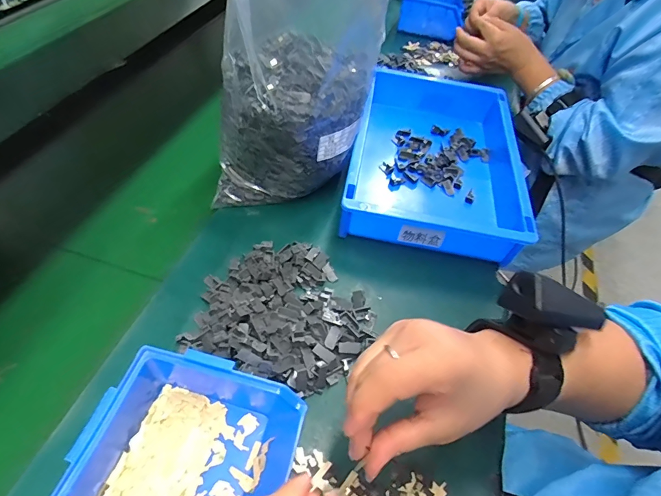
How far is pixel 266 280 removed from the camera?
415 mm

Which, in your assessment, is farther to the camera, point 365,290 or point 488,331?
point 365,290

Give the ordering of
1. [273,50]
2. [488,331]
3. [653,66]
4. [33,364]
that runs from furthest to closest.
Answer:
[653,66]
[273,50]
[33,364]
[488,331]

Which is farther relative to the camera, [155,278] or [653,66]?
[653,66]

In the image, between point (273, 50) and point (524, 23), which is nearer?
point (273, 50)

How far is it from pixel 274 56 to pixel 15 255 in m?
0.378

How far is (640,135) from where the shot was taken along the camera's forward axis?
54.0 cm

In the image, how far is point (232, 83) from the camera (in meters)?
0.404

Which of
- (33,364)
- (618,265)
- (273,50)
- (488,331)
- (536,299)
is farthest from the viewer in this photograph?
(618,265)

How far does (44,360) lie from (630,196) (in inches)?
36.09

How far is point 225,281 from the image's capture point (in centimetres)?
40.8

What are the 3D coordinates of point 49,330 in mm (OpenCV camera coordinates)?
(-276, 81, 384)

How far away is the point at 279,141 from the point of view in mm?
401

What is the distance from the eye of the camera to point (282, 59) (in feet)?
1.407

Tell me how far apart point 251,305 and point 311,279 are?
75 millimetres

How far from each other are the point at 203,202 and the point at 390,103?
0.333m

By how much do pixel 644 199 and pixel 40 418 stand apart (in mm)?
949

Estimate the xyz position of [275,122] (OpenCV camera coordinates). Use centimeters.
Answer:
(-5.3, -12.1, 37.8)

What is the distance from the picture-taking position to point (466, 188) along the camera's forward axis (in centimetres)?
52.2

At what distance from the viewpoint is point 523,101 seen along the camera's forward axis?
679 mm

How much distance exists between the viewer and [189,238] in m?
0.454

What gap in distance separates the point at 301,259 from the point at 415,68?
0.510 metres

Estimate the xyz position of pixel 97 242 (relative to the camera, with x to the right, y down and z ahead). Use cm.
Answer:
(-26.8, -0.6, 45.1)
